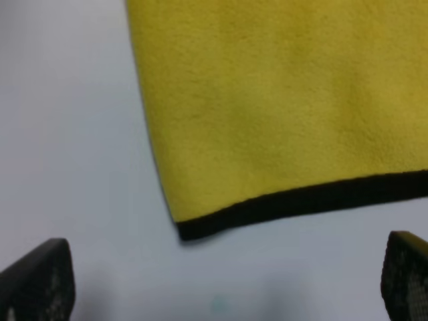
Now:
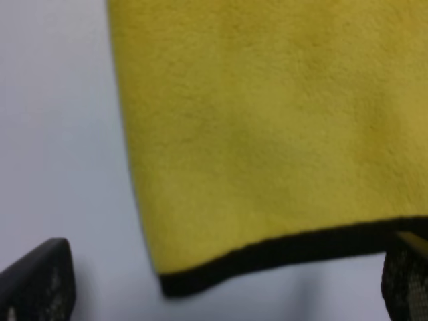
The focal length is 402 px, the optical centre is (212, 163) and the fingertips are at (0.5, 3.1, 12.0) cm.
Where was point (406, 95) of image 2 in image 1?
[377, 74]
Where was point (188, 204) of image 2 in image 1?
[198, 167]
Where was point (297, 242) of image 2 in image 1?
[290, 197]
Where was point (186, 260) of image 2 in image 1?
[198, 210]
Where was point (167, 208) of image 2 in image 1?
[182, 170]
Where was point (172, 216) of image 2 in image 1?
[185, 176]
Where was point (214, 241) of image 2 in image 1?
[220, 196]
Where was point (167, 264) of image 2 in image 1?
[183, 214]
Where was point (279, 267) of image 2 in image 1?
[276, 219]
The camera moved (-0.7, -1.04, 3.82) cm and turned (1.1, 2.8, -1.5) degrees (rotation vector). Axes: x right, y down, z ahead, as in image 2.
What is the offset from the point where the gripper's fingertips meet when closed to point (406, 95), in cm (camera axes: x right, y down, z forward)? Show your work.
Same point in image 1: (377, 74)
Lens distortion: small
With the camera's turn undone = (377, 74) rotated by (-1.1, -2.8, 1.5) degrees = (356, 88)
Shift in x = 356 - 406 = -50 px
Pixels from centre = 356 - 212 = 144 px
Depth = (focal length × move right - pixels from centre × move ahead) / shift = (402 × (-0.7) - 144 × 3.82) / (-50) = (-281.4 - 550.08) / (-50) = -831.48 / (-50) = 16.6 cm
Right of the camera = (x - centre x) × depth / focal length = (406 - 212) × 16.6 / 402 = 8.0 cm
Down from the camera = (y - centre y) × depth / focal length = (95 - 163) × 16.6 / 402 = -2.8 cm
From the fingertips = (right, down, depth) - fingertips = (8.0, -2.8, 16.6) - (0.5, 3.1, 12.0) = (7.5, -5.9, 4.6) cm
If I closed now, would that point be between the fingertips? no
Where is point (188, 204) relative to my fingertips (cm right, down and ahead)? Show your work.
Same point in image 1: (198, 167)
Lens distortion: small
With the camera's turn undone = (198, 167) rotated by (-1.1, -2.8, 1.5) degrees = (178, 174)
Shift in y = 174 - 204 = -30 px
Pixels from centre = 174 - 163 = 11 px
Depth = (focal length × move down - pixels from centre × move ahead) / shift = (402 × (-1.04) - 11 × 3.82) / (-30) = (-418.08 - 42.02) / (-30) = -460.1 / (-30) = 15.3 cm
Right of the camera = (x - centre x) × depth / focal length = (188 - 212) × 15.3 / 402 = -0.9 cm
Down from the camera = (y - centre y) × depth / focal length = (204 - 163) × 15.3 / 402 = 1.6 cm
From the fingertips = (right, down, depth) - fingertips = (-0.9, 1.6, 15.3) - (0.5, 3.1, 12.0) = (-1.4, -1.5, 3.3) cm
If I closed now, would that point be between the fingertips? no
